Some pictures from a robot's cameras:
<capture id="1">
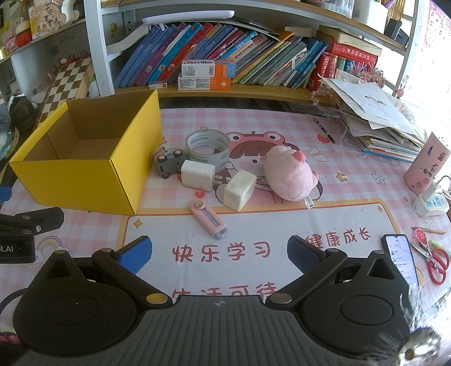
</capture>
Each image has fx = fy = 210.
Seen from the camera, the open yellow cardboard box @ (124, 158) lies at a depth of 26.4cm.
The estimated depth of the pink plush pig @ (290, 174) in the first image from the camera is 29.6cm.
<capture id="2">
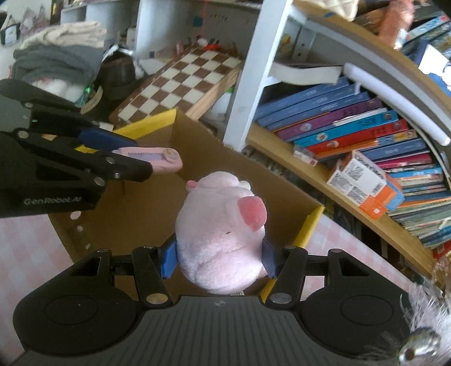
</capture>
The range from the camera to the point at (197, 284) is 11.8cm.
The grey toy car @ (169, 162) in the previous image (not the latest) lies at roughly 35.5cm from the camera.
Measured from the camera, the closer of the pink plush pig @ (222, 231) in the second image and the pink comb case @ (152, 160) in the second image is the pink plush pig.
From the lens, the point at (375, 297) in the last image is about 4.6cm away.
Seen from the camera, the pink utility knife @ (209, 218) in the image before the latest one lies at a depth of 30.3cm.
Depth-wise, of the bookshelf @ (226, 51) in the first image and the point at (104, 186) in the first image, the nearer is the point at (104, 186) in the first image.
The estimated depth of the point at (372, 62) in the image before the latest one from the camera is 50.1cm.
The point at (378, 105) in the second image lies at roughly 28.8cm from the camera.
